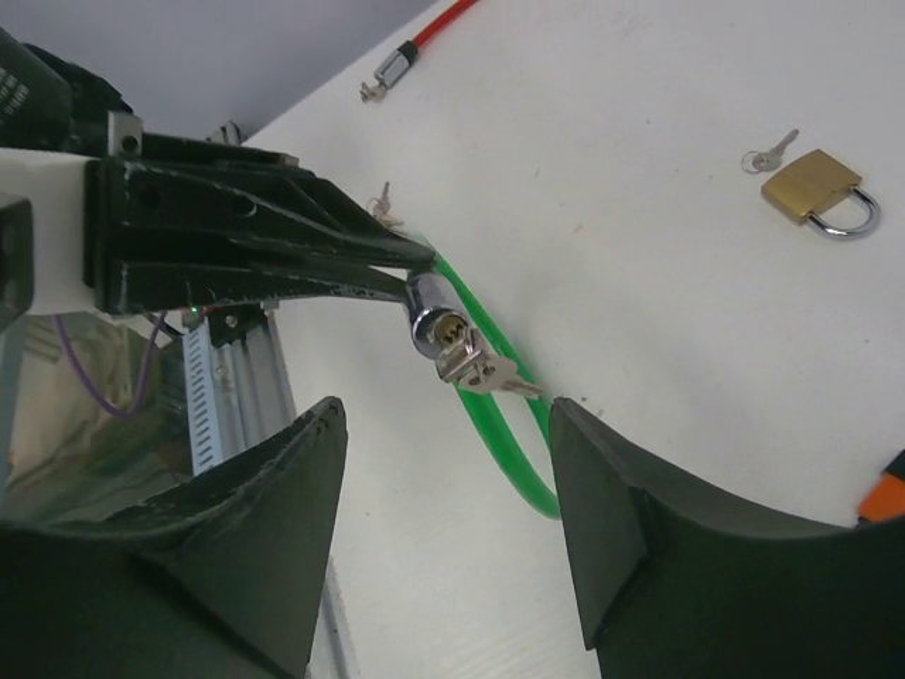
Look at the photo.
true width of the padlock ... 1.8 in.
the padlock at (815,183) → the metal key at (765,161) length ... 2.0 in.
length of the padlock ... 2.8 in.
